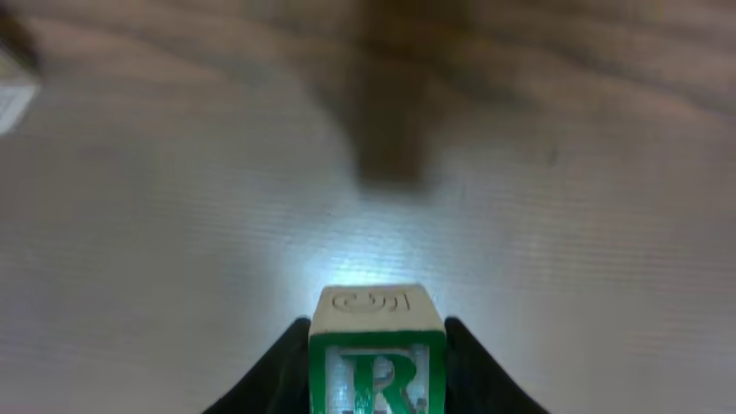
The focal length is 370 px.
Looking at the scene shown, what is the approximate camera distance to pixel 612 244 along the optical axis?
6.07 inches

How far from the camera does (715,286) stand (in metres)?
0.159

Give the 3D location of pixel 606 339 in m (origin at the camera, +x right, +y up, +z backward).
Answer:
(0.108, -0.061, -0.169)

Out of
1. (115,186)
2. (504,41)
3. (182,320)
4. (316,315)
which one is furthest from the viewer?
(182,320)

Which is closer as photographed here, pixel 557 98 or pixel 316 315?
pixel 316 315

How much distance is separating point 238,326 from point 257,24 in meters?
0.130

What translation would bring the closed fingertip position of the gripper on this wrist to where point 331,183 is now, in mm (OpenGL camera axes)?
(-15, 43, -55)

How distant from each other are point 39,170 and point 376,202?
141mm

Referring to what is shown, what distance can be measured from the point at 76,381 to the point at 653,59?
294 millimetres

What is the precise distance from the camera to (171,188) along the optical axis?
0.505ft

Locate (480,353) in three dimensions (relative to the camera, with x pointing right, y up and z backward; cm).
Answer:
(2.1, -2.9, -7.3)

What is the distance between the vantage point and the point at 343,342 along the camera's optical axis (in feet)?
0.254

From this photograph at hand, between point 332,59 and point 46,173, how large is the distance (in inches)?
5.07

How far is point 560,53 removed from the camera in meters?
0.132

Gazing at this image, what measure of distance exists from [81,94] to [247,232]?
0.082 metres

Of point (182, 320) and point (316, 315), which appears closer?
point (316, 315)

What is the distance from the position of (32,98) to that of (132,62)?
45mm

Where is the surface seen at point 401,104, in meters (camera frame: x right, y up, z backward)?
(0.012, 0.039, -0.140)

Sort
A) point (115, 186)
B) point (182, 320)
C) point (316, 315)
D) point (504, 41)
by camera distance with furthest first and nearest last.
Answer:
point (182, 320)
point (115, 186)
point (504, 41)
point (316, 315)

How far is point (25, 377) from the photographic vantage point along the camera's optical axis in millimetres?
190

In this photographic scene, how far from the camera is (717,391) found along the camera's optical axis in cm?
17.6

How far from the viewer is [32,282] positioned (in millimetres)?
171

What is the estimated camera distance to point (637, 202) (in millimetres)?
148

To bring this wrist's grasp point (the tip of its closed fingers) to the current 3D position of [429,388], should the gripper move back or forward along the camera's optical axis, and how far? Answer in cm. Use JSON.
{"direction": "back", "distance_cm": 1.7}

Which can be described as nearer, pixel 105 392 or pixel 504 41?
pixel 504 41

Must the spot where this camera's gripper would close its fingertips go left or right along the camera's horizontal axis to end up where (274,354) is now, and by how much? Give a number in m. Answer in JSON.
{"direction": "left", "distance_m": 0.018}

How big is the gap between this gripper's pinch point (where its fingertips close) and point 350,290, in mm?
13
